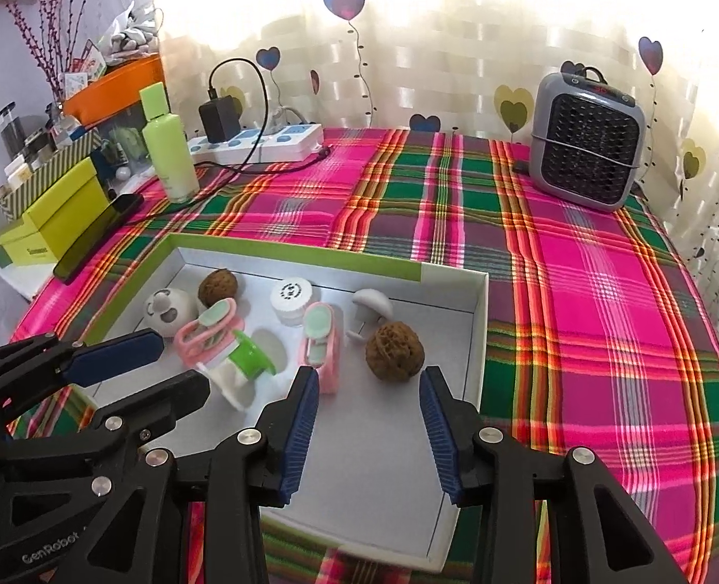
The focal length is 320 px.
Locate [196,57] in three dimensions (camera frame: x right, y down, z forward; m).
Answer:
(-0.304, -0.433, 0.410)

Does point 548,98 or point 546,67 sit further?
point 546,67

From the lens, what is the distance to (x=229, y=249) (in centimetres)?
21.4

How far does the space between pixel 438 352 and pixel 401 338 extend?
0.110ft

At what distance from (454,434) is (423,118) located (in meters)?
0.45

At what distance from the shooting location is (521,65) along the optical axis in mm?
318

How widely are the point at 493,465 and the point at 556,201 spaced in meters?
0.30

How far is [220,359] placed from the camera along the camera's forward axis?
0.598ft

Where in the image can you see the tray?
(477, 342)

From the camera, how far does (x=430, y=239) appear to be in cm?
23.8

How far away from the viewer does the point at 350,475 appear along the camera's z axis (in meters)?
0.13

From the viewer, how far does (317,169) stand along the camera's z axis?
13.52 inches

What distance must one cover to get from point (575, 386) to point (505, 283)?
8.6cm

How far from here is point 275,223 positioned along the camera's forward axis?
274mm

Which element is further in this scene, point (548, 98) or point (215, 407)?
point (548, 98)

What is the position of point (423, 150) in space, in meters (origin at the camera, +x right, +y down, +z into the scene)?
(0.079, -0.176, 0.363)

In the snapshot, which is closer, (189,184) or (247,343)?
(247,343)

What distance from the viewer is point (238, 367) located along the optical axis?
15.0 centimetres
